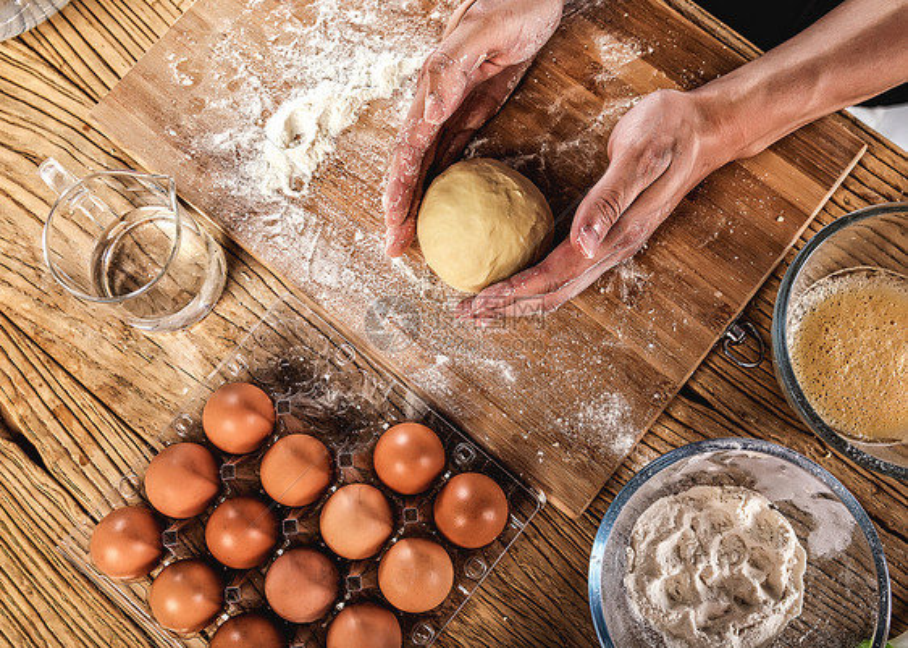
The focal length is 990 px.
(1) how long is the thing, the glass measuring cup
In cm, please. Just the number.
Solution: 13.6
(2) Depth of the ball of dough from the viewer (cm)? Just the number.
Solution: 57.9
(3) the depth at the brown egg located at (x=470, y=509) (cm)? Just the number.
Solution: 56.1
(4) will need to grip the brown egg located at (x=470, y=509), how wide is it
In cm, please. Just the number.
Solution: 4.4
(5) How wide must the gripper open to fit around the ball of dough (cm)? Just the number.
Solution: 7.9
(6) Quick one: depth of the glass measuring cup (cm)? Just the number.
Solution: 63.1
